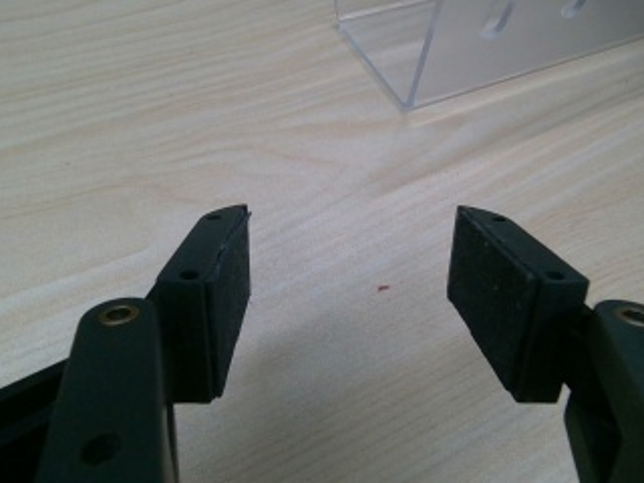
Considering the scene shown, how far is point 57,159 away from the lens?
158mm

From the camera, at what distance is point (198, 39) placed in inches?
7.82

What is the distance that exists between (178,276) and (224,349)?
0.017 metres

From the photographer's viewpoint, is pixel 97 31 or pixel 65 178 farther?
pixel 97 31

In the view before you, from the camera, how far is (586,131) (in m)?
0.184

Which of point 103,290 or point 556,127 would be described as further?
point 556,127

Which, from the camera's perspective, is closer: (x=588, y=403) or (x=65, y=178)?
(x=588, y=403)

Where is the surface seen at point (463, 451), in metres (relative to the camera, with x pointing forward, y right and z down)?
(0.118, 0.038, 0.057)

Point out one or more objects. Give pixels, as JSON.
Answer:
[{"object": "clear stand", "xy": [457, 51]}]

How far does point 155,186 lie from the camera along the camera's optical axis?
0.509 feet

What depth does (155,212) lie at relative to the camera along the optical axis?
0.150 meters

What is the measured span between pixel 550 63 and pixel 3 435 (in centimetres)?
23.3

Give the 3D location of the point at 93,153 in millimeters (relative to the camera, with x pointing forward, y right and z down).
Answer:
(161, -84, -32)

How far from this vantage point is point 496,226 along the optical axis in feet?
0.303

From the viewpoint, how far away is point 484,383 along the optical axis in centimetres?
12.7

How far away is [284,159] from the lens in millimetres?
165

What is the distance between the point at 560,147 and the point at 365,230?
0.306 feet

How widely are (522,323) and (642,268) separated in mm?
107
